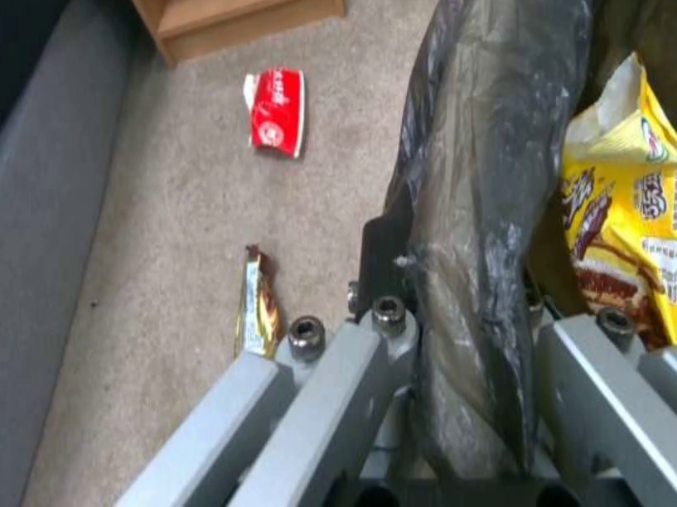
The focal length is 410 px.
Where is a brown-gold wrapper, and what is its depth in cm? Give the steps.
Position in the image: (259, 319)
Endpoints: (240, 300), (276, 303)
Size in pixels = √((276 − 240)² + (303 − 300)²) = 36 px
True size ≈ 5.3 cm
Distance from the camera = focal length × true size ÷ size in pixels = 410 × 5.3 ÷ 36 = 60.4 cm
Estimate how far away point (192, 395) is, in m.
0.56
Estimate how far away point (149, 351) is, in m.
0.60
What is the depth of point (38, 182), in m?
0.61
